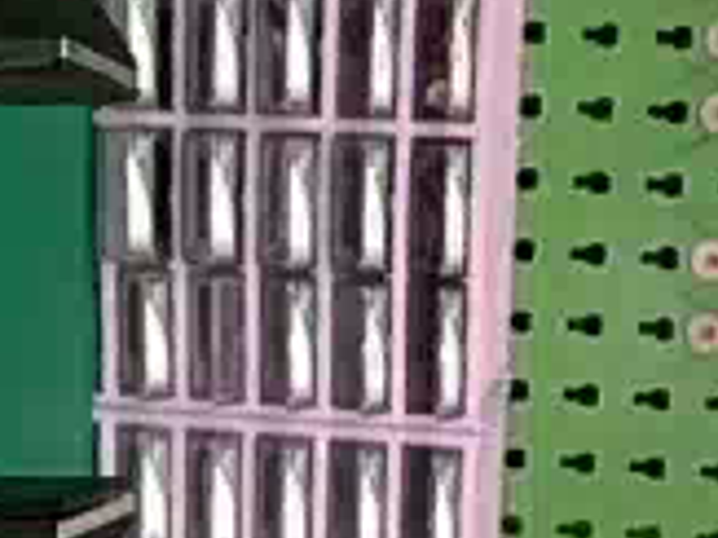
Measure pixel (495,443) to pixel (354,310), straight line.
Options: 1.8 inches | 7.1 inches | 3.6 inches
7.1 inches

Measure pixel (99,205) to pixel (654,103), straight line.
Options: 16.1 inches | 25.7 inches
16.1 inches

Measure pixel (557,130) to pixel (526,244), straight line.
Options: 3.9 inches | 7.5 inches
3.9 inches

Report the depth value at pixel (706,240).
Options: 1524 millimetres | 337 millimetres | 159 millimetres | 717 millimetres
717 millimetres

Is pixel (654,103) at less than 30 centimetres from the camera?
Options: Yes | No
No

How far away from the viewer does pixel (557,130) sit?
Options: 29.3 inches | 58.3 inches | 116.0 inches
29.3 inches

